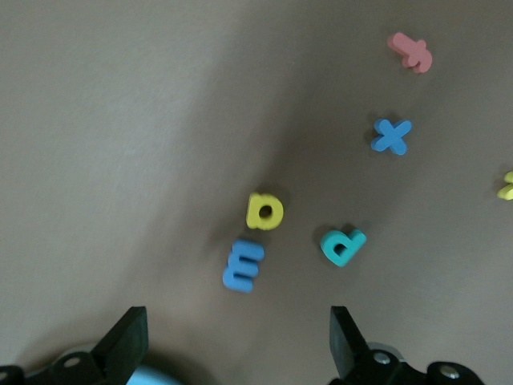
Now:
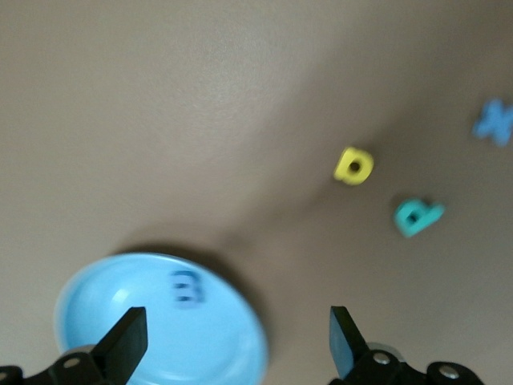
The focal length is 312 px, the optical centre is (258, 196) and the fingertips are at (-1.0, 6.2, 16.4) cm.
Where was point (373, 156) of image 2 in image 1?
[280, 198]
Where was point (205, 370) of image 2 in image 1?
out of view
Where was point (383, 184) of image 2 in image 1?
[300, 220]
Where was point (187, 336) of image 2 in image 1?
out of view
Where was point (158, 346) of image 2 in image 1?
out of view
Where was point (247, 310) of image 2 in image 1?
out of view
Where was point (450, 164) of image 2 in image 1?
[360, 187]
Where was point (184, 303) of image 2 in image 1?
out of view
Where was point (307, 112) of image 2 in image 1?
[200, 166]
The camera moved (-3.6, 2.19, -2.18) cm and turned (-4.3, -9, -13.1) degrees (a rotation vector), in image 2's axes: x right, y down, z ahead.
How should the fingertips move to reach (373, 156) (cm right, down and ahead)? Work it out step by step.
In image 1: (280, 198)
Lens distortion: small
With the camera's turn undone = (280, 198) rotated by (4.3, 9, 13.1) degrees = (332, 185)
Shift in x = 332 − 373 = -41 px
Pixels from centre = 332 − 258 = 74 px
Depth = (focal length × move right − pixels from centre × move ahead) ÷ shift = (312 × (-3.6) − 74 × (-2.18)) ÷ (-41) = (-1123.2 − (-161.32)) ÷ (-41) = -961.88 ÷ (-41) = 23.5 cm
Right of the camera = (x − centre x) × depth ÷ focal length = (373 − 258) × 23.5 ÷ 312 = 8.7 cm
Down from the camera = (y − centre y) × depth ÷ focal length = (156 − 196) × 23.5 ÷ 312 = -3.0 cm
From the fingertips = (right, down, depth) − fingertips = (8.7, -3.0, 23.5) − (-1.0, 6.2, 16.4) = (9.7, -9.2, 7.1) cm
Between the fingers? no
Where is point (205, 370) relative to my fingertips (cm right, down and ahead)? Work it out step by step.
In image 1: out of view, so can't triangulate
Depth ≈ 31.6 cm
Right of the camera ≈ -5.5 cm
Down from the camera ≈ 17.9 cm
From the fingertips = (right, down, depth) − fingertips = (-5.5, 17.9, 31.6) − (-1.0, 6.2, 16.4) = (-4.5, 11.7, 15.2) cm
Between the fingers? no
